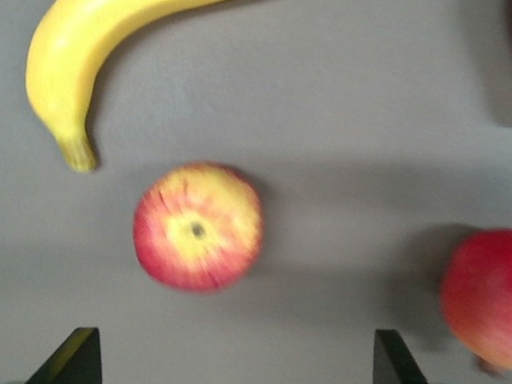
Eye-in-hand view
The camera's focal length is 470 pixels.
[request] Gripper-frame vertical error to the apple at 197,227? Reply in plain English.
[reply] The up/down offset of the apple at 197,227 from the tool axis, in the gripper's frame, is 3.0 centimetres up.
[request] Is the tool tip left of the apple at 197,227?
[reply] No
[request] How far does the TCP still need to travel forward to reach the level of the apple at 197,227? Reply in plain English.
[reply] The approach depth from the fingertips to the apple at 197,227 is about 8.3 centimetres.
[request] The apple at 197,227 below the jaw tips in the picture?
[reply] No.
